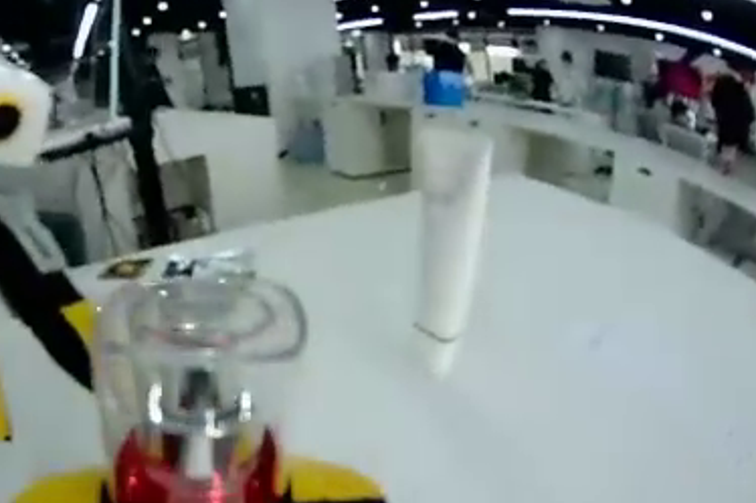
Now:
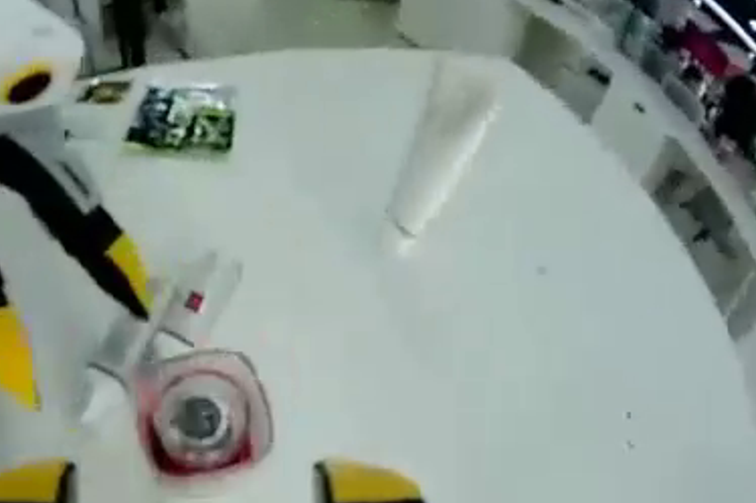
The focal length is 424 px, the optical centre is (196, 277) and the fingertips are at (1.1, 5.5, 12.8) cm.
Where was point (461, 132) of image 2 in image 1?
[465, 193]
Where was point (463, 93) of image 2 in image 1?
[456, 159]
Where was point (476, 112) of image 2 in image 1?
[468, 168]
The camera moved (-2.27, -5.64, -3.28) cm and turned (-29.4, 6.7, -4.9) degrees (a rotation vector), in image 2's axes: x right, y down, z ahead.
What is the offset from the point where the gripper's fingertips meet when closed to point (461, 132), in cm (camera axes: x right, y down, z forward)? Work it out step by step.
In image 1: (465, 193)
Lens distortion: too large to triangulate
Depth by eye ≈ 24.1 cm
Right of the camera ≈ 18.5 cm
Down from the camera ≈ -10.2 cm
From the fingertips = (right, down, depth) − fingertips = (18.5, -10.2, 24.1) − (1.1, 5.5, 12.8) = (17.4, -15.7, 11.3) cm
If I closed now, would that point be between the fingertips? no
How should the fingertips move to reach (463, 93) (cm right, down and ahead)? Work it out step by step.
In image 1: (456, 159)
Lens distortion: too large to triangulate
Depth by eye ≈ 22.7 cm
Right of the camera ≈ 18.2 cm
Down from the camera ≈ -12.6 cm
From the fingertips = (right, down, depth) − fingertips = (18.2, -12.6, 22.7) − (1.1, 5.5, 12.8) = (17.1, -18.1, 9.9) cm
If I closed now, would that point be between the fingertips? no
